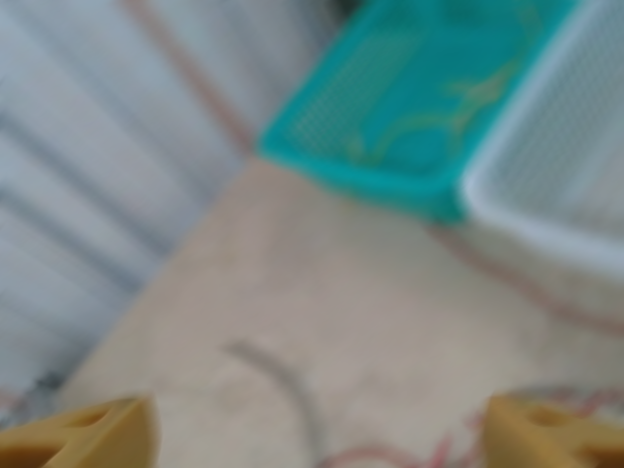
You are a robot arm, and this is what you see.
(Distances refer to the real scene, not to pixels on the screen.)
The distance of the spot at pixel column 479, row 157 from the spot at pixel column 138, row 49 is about 50.4 cm.
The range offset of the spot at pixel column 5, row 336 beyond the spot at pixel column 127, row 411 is 54.1 cm.
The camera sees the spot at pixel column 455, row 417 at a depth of 35.9 cm.
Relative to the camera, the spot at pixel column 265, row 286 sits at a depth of 54.8 cm.
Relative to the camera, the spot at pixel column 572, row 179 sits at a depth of 41.6 cm.
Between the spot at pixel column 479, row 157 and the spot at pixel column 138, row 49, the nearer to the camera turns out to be the spot at pixel column 479, row 157.
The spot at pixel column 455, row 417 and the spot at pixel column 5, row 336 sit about 59.1 cm from each other.
